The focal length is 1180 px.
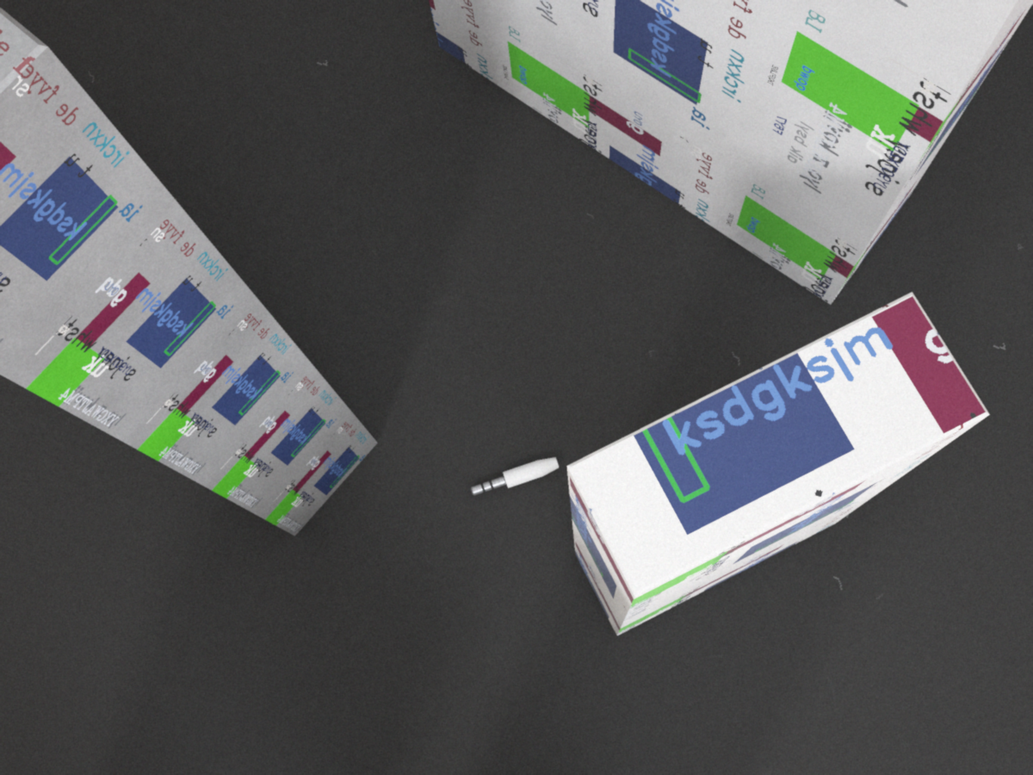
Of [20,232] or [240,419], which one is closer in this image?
[20,232]

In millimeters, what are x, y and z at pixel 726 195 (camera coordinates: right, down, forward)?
(81, -74, 452)

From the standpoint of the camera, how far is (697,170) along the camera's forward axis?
0.450m

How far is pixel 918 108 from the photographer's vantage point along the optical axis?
326 mm

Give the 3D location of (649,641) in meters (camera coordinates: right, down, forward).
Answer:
(0.050, 0.096, 0.446)

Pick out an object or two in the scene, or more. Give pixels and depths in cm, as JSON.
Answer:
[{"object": "box", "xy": [764, 461], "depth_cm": 27.8}]

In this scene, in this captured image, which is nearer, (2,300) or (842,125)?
(2,300)

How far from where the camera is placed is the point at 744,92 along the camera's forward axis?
379 millimetres

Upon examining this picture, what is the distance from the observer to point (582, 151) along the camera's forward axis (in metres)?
0.499

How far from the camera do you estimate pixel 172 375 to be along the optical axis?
290mm

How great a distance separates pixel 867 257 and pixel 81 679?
0.354m

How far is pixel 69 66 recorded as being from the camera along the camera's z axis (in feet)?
1.719

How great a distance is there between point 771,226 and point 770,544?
0.476 feet

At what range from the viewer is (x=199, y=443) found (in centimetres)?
33.0

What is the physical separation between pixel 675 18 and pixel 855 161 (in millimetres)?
72

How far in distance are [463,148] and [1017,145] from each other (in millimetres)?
231

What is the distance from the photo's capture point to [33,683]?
455mm

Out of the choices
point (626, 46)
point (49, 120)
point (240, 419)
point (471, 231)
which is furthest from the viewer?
point (471, 231)
